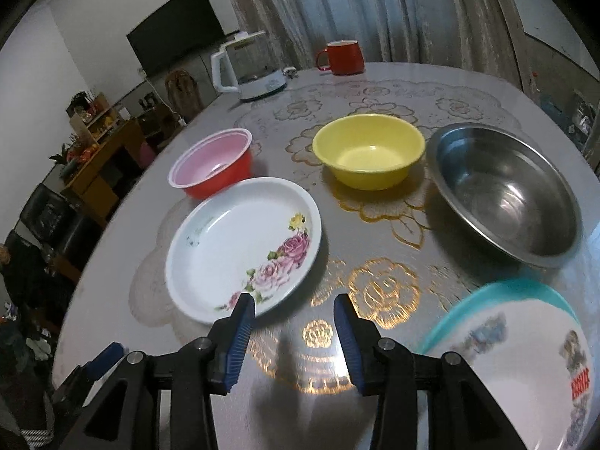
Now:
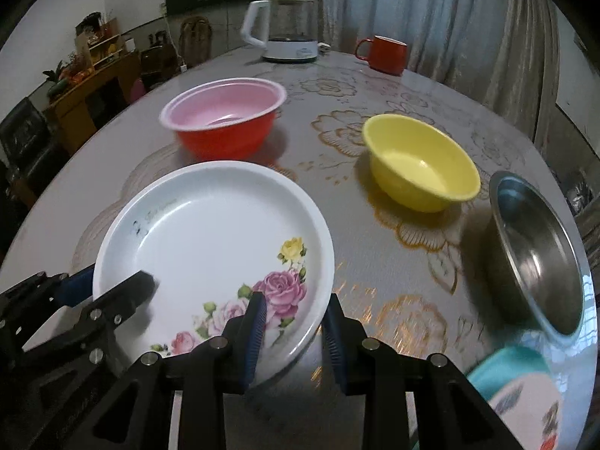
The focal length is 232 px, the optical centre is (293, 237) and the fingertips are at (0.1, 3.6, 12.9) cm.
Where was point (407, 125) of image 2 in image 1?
[353, 123]
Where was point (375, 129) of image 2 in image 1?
[322, 140]
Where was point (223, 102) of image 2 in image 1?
[211, 156]
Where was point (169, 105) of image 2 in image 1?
[172, 171]
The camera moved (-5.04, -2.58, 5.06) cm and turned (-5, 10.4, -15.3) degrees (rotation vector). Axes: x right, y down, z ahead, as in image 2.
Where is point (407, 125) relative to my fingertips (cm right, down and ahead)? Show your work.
In image 1: (353, 123)
Lens distortion: too large to triangulate
Estimated depth ≈ 19.7 cm
Right of the camera ≈ 11.7 cm
Down from the camera ≈ -11.4 cm
Offset = (right, down, depth) - fingertips = (11.7, -11.4, 19.7) - (0.1, 3.6, 12.9) = (11.6, -15.0, 6.8) cm
Is that point where the fingertips would close? no
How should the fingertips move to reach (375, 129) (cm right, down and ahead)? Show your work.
In image 1: (322, 140)
Lens distortion: too large to triangulate
Estimated depth ≈ 18.5 cm
Right of the camera ≈ 7.4 cm
Down from the camera ≈ -9.8 cm
Offset = (right, down, depth) - fingertips = (7.4, -9.8, 18.5) - (0.1, 3.6, 12.9) = (7.3, -13.4, 5.6) cm
Is that point where the fingertips would close? no
